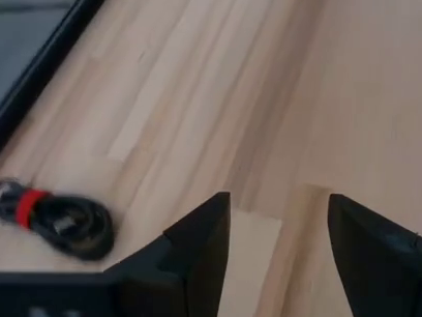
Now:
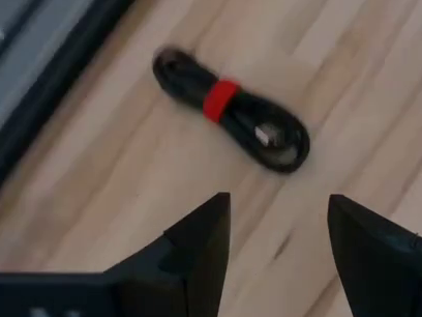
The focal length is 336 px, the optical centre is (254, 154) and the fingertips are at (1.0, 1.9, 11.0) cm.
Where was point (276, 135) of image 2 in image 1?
[72, 223]
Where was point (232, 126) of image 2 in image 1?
[41, 230]
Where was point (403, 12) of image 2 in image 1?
[189, 98]
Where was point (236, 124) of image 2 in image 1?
[41, 225]
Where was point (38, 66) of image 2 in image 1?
out of view
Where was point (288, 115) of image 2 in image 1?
[89, 204]
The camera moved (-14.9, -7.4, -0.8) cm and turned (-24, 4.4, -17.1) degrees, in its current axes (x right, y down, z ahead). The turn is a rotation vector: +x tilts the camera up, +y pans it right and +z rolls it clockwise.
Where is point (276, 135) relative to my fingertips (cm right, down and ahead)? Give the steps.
Match in image 1: (72, 223)
Lens distortion: small
Corrected for the turn = (72, 223) rotated by (24, -4.4, 17.1) degrees = (38, 15)
Disparity in x = 38 - 276 = -238 px
Pixels from centre = 38 - 254 = -216 px
Depth = (focal length · move right - pixels from centre · move ahead) / disparity = (336 · (-14.9) - (-216) · (-0.8)) / (-238) = (-5006.4 - 172.8) / (-238) = -5179.2 / (-238) = 21.8 cm
Right of the camera = (x - centre x) · depth / focal length = (276 - 254) · 21.8 / 336 = 1.4 cm
Down from the camera = (y - centre y) · depth / focal length = (135 - 154) · 21.8 / 336 = -1.2 cm
Offset = (right, down, depth) - fingertips = (1.4, -1.2, 21.8) - (1.0, 1.9, 11.0) = (0.4, -3.1, 10.8) cm
Would closing now pinch that exact spot? no
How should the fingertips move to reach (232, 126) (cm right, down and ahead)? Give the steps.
Match in image 1: (41, 230)
Lens distortion: small
Corrected for the turn = (41, 230) rotated by (24, -4.4, 17.1) degrees = (2, 12)
Disparity in x = 2 - 232 = -230 px
Pixels from centre = 2 - 254 = -252 px
Depth = (focal length · move right - pixels from centre · move ahead) / disparity = (336 · (-14.9) - (-252) · (-0.8)) / (-230) = (-5006.4 - 201.6) / (-230) = -5208 / (-230) = 22.6 cm
Right of the camera = (x - centre x) · depth / focal length = (232 - 254) · 22.6 / 336 = -1.5 cm
Down from the camera = (y - centre y) · depth / focal length = (126 - 154) · 22.6 / 336 = -1.9 cm
Offset = (right, down, depth) - fingertips = (-1.5, -1.9, 22.6) - (1.0, 1.9, 11.0) = (-2.5, -3.8, 11.6) cm
Would closing now pinch that exact spot? no
